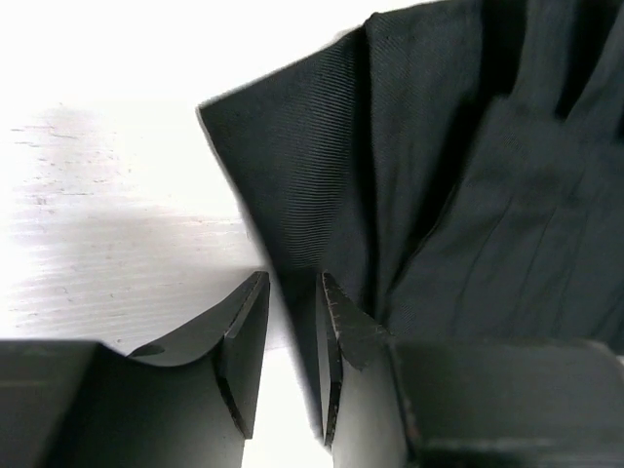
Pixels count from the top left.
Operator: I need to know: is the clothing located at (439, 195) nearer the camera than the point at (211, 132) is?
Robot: No.
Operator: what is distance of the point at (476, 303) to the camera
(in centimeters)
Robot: About 21.5 centimeters.
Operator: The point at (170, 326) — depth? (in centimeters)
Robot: About 14.0 centimeters.
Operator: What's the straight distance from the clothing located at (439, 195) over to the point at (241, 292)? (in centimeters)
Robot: About 10.1 centimeters.
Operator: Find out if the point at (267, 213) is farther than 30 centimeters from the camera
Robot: No.
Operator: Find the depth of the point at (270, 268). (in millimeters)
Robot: About 147 millimeters.
